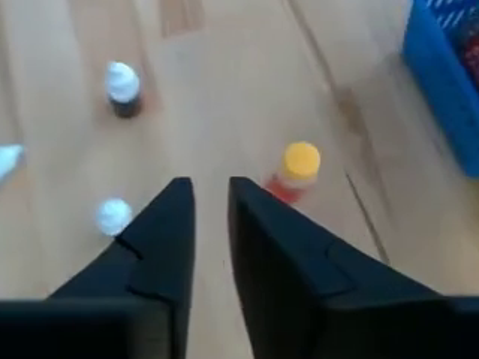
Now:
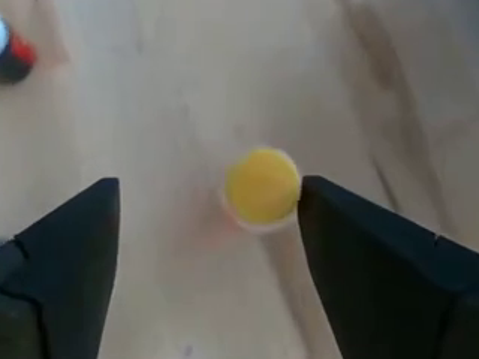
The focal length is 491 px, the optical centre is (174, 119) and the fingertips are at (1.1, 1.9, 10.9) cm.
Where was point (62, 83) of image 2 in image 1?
[160, 120]
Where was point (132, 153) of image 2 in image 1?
[203, 161]
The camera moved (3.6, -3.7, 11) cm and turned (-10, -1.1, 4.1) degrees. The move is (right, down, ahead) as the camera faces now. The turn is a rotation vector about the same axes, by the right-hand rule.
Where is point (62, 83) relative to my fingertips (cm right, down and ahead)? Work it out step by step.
In image 1: (160, 120)
Lens distortion: small
With the camera's turn undone = (160, 120) rotated by (10, 1.1, -4.1) degrees = (166, 34)
Parallax in x = 166 - 62 = 104 px
Pixels from centre = 166 - 174 = -8 px
Depth = (focal length · move right - pixels from centre · move ahead) / parallax = (491 · 3.6 - (-8) · 11) / 104 = (1767.6 - (-88)) / 104 = 1855.6 / 104 = 17.8 cm
Right of the camera = (x - centre x) · depth / focal length = (62 - 174) · 17.8 / 491 = -4.1 cm
Down from the camera = (y - centre y) · depth / focal length = (83 - 119) · 17.8 / 491 = -1.3 cm
From the fingertips = (right, down, depth) - fingertips = (-4.1, -1.3, 17.8) - (1.1, 1.9, 10.9) = (-5.2, -3.2, 6.9) cm
Between the fingers? no
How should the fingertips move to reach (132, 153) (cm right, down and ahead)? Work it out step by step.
In image 1: (203, 161)
Lens distortion: small
With the camera's turn undone = (203, 161) rotated by (10, 1.1, -4.1) degrees = (212, 73)
Parallax in x = 212 - 132 = 80 px
Pixels from centre = 212 - 174 = 38 px
Depth = (focal length · move right - pixels from centre · move ahead) / parallax = (491 · 3.6 - 38 · 11) / 80 = (1767.6 - 418) / 80 = 1349.6 / 80 = 16.9 cm
Right of the camera = (x - centre x) · depth / focal length = (132 - 174) · 16.9 / 491 = -1.4 cm
Down from the camera = (y - centre y) · depth / focal length = (153 - 119) · 16.9 / 491 = 1.2 cm
From the fingertips = (right, down, depth) - fingertips = (-1.4, 1.2, 16.9) - (1.1, 1.9, 10.9) = (-2.5, -0.7, 6.0) cm
Between the fingers? no
